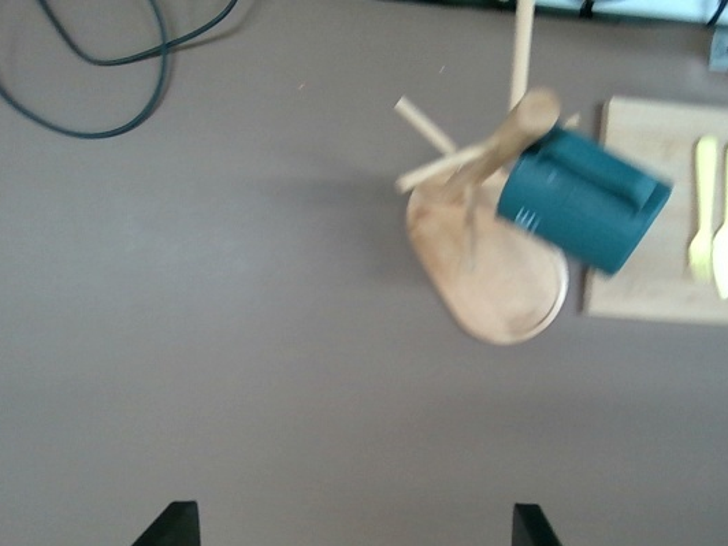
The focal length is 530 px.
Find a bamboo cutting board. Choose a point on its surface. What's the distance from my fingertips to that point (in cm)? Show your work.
Where the fingertips would meet: pixel (355, 535), depth ≈ 16.4 cm
Bamboo cutting board: pixel (653, 133), depth ≈ 58.2 cm
Forward = object depth − fingertip depth = 58.2 − 16.4 = 41.8 cm
Right of the fingertips ≈ 30.3 cm
Down from the fingertips ≈ -28.5 cm
Straight-line distance = √(forward² + right² + down²) = √(41.8² + 30.3² + (-28.5)²) = 59.0 cm
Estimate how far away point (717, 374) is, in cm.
63.0
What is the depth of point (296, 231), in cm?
58.3
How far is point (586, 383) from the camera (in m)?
0.620
